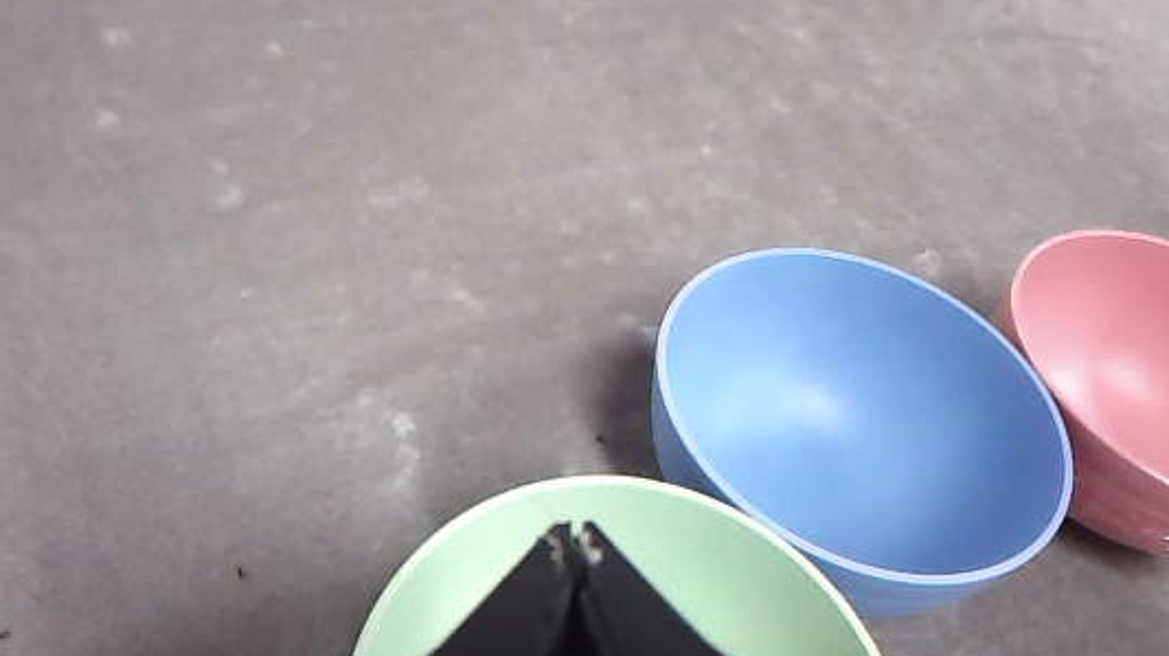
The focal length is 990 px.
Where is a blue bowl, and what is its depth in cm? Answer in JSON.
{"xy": [836, 398], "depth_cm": 43.1}
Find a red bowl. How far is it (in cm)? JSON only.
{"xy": [1135, 325], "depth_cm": 46.9}
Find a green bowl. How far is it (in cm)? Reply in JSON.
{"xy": [724, 571], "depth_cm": 31.3}
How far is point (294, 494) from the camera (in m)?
0.377
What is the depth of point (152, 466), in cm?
37.6
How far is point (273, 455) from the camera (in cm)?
38.7
